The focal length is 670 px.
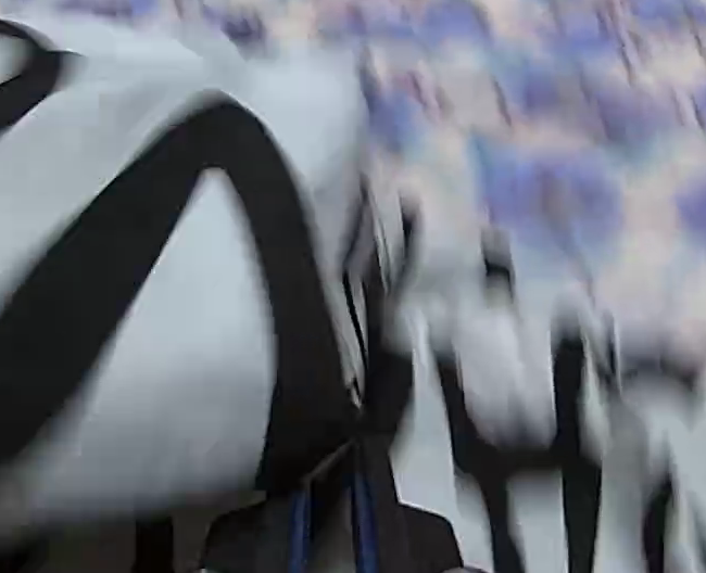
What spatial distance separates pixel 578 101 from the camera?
0.276 metres

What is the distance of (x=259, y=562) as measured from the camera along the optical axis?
8.4 centimetres

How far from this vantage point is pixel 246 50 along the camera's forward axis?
0.301 meters

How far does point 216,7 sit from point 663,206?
9.58 inches

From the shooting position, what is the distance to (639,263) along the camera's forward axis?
0.218m

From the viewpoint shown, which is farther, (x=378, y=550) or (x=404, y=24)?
(x=404, y=24)

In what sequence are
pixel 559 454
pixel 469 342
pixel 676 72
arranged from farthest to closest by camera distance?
1. pixel 676 72
2. pixel 469 342
3. pixel 559 454

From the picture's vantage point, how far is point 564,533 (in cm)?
15.7

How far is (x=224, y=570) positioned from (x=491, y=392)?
11.4 cm

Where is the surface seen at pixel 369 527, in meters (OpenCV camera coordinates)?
(0.003, 0.034, 0.091)

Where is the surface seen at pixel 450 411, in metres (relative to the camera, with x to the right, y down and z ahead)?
(0.026, 0.034, 0.177)

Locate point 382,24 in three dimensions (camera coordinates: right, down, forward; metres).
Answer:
(0.016, -0.131, 0.314)

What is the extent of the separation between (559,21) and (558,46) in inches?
1.06

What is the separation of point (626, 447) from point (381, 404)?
0.070 meters

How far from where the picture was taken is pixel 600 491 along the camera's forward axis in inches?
6.46

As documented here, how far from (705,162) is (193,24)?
0.254 metres

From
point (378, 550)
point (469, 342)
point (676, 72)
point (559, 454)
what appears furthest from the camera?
point (676, 72)

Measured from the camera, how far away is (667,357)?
19.4cm

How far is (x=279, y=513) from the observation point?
94mm

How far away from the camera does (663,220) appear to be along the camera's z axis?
230 mm

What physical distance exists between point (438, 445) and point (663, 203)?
137 mm

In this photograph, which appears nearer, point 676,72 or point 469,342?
point 469,342
